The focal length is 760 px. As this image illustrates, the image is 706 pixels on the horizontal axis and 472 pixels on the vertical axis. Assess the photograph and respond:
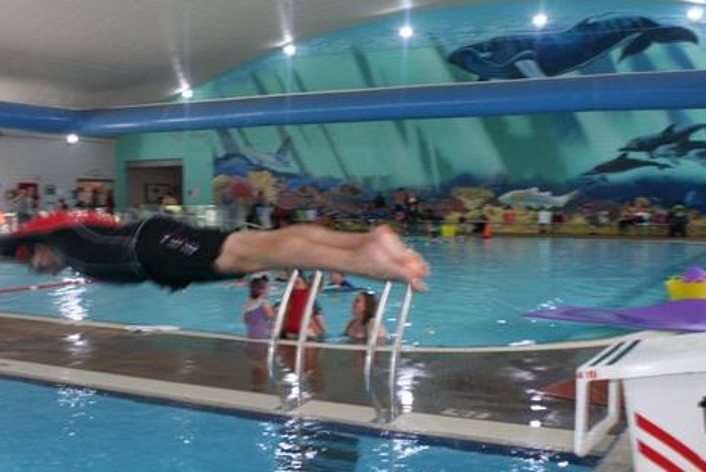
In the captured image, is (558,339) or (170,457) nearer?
(170,457)

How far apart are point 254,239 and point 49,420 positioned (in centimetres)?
330

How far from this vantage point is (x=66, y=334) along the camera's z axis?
803cm

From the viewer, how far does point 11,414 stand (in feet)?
17.5

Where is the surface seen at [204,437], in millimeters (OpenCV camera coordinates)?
(-946, 1281, 4808)

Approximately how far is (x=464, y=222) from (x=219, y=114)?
913 cm

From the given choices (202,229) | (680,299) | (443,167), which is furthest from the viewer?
(443,167)

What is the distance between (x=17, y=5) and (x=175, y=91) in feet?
34.9

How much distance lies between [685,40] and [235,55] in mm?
13966

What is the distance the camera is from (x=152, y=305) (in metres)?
11.8

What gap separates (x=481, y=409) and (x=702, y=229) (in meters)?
19.6

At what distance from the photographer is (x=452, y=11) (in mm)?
24627

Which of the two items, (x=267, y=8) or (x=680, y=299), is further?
(x=267, y=8)

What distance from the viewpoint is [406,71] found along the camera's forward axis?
2563cm

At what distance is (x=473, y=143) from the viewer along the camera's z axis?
25027 mm

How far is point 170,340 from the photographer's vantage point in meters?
7.69

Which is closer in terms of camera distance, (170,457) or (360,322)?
(170,457)

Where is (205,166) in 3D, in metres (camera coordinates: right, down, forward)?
(-5.63, -2.67, 28.94)

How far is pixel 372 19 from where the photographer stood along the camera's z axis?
25.0 meters

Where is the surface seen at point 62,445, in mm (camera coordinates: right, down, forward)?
(-1833, 1317, 4713)

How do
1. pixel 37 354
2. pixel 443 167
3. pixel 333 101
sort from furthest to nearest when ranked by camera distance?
pixel 443 167, pixel 333 101, pixel 37 354

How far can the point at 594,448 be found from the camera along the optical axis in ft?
14.4

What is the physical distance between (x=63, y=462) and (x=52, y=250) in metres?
1.50
